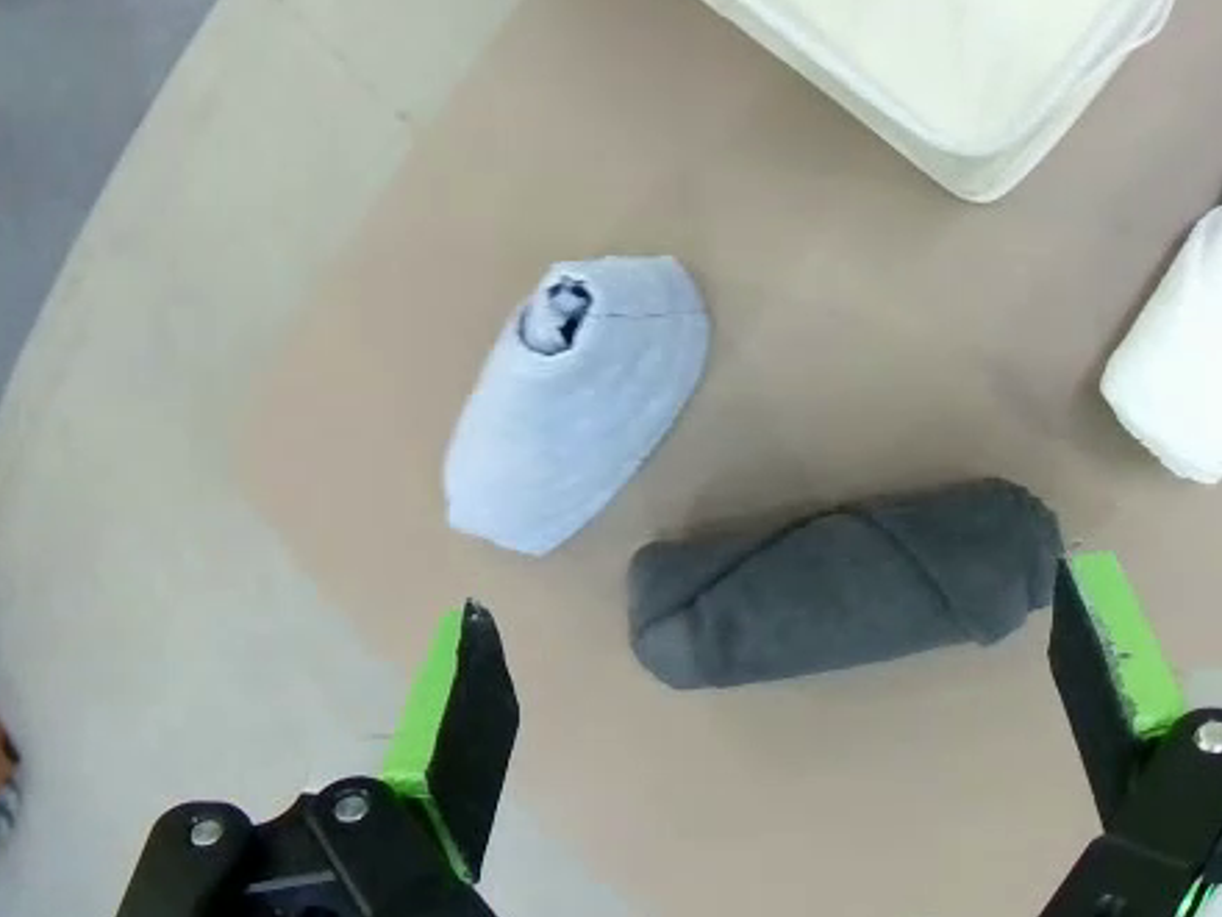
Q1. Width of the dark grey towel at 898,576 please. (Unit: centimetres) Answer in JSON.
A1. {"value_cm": 7.3}

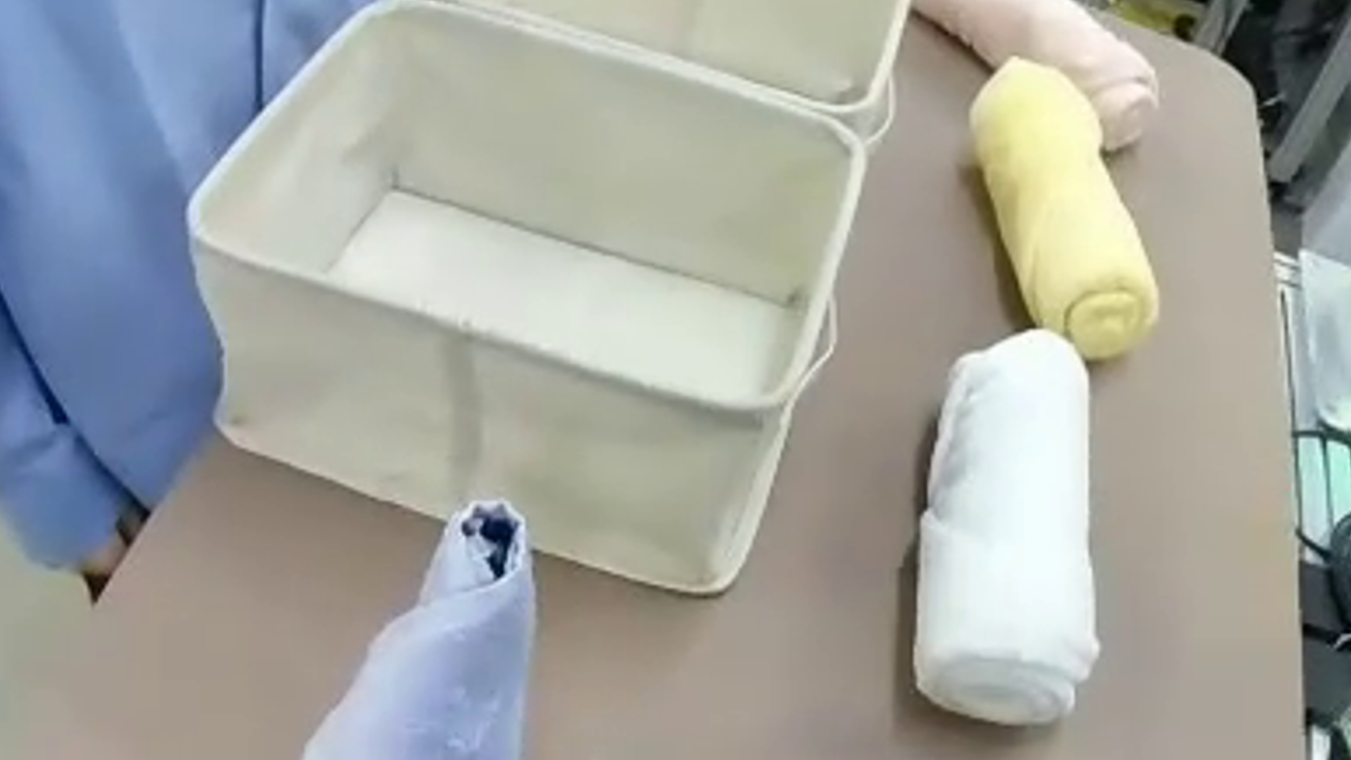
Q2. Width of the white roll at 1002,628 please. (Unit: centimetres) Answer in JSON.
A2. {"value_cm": 8.0}

